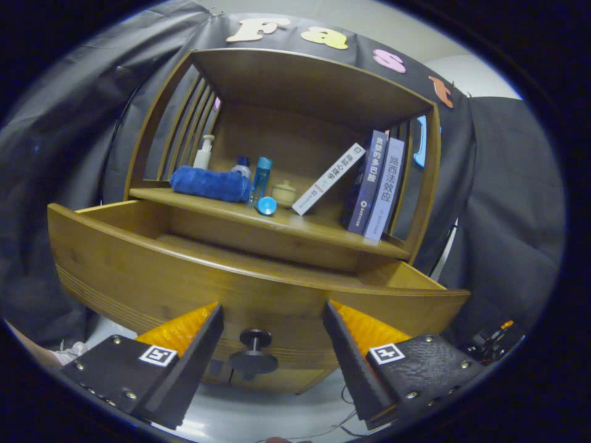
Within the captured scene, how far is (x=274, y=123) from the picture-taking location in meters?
0.607

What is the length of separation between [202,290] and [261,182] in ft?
1.498

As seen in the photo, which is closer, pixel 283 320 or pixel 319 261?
pixel 283 320

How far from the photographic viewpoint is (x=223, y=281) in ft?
0.428

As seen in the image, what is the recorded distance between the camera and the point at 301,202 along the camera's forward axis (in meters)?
0.486

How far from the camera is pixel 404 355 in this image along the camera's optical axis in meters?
0.059

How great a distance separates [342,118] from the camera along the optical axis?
0.567 meters

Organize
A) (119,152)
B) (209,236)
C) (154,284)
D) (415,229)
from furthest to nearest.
(119,152) → (209,236) → (415,229) → (154,284)

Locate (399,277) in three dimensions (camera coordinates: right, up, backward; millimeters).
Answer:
(189, -111, -314)

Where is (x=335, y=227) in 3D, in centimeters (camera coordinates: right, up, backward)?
(8.9, -1.4, -44.0)

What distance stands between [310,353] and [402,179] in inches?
17.26

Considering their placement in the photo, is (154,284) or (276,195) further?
(276,195)

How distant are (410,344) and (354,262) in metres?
0.406

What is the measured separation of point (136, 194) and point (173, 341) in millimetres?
315

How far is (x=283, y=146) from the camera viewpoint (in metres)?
0.624

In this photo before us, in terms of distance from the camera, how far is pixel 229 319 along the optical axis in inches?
5.36

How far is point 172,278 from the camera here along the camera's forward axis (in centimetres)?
12.6

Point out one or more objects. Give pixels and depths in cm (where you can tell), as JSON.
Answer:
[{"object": "white pump bottle", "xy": [204, 152], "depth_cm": 50.6}, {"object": "blue bottle", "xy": [260, 178], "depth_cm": 54.2}, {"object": "wooden drawer", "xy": [173, 271], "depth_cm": 12.5}, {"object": "small cream jar", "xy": [284, 192], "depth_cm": 53.1}, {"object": "folded blue towel", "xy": [210, 183], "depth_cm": 36.9}, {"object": "countertop", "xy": [321, 229]}]
